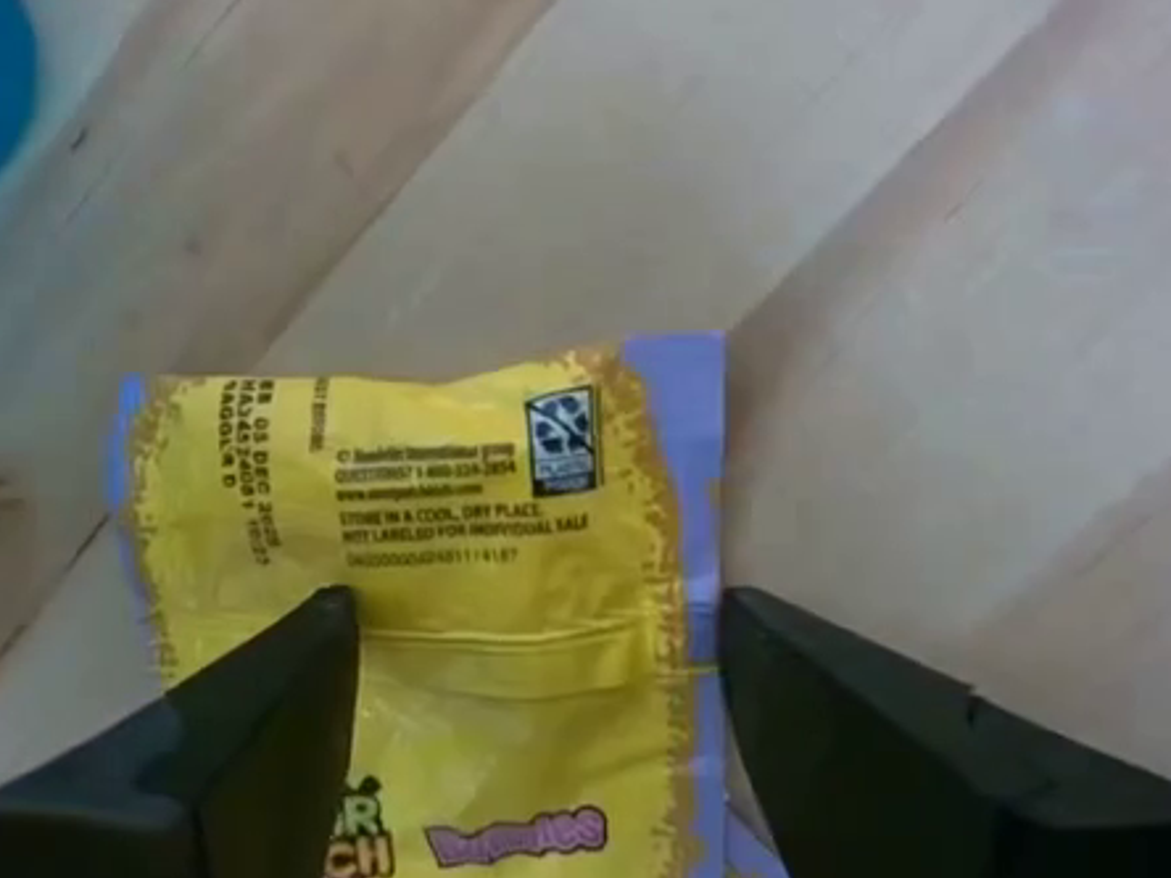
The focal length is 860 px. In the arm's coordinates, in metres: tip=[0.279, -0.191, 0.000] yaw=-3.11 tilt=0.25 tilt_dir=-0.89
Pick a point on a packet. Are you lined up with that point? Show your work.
Packet: pixel (433, 649)
Going straight down, the gripper lands at: (544, 617)
Offset right in the image ≈ -0.015 m
Offset up in the image ≈ -0.006 m
Image right, in the arm's axes = (cos(yaw), sin(yaw)) = (cos(-3.11), sin(-3.11)) = (-1.000, -0.032)
Image up, in the arm's axes = (-sin(yaw), cos(yaw)) = (0.032, -1.000)
Move = offset right * image right + offset up * image up = -0.015 * (-1.000, -0.032) + (-0.006) * (0.032, -1.000) = (0.015, 0.006) m
Goal = tip + move = (0.279, -0.191) + (0.015, 0.006) = (0.294, -0.185) m
Distance to move = sqrt(0.015^2 + 0.006^2) = 0.016 m
Lined up (within 0.02 m)? 0.016 < 0.02, so yes
